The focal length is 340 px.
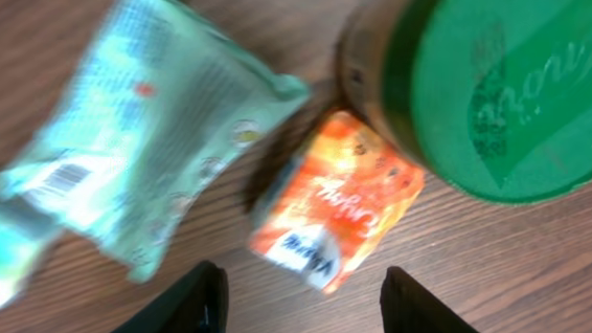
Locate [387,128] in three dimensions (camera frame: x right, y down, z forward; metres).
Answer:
(0.028, -0.012, 0.102)

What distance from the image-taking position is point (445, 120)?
0.263 ft

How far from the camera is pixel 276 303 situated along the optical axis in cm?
20.0

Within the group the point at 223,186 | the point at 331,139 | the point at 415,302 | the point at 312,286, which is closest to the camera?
the point at 415,302

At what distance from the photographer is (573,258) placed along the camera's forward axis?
204 millimetres

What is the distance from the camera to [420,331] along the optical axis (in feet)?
0.221

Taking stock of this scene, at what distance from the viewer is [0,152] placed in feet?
0.521

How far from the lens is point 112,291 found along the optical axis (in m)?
0.189

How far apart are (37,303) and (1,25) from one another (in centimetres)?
14.3

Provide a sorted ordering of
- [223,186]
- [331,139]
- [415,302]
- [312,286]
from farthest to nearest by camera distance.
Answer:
[312,286] → [223,186] → [331,139] → [415,302]

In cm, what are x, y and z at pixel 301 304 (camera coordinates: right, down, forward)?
(0.3, 8.1, 20.1)

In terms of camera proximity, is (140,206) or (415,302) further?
(140,206)

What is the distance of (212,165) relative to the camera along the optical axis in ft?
0.424

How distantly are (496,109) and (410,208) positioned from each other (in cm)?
11.1

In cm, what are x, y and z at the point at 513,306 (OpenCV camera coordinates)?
(13.9, 8.9, 21.4)

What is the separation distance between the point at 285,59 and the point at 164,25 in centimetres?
5.5

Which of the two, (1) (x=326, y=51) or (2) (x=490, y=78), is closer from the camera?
(2) (x=490, y=78)

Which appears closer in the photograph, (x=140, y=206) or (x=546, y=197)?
(x=546, y=197)

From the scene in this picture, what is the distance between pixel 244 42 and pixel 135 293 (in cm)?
14.8

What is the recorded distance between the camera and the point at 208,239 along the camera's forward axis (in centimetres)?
18.2

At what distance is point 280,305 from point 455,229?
110 mm

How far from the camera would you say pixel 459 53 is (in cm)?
7.5

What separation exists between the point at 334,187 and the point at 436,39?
0.275 ft
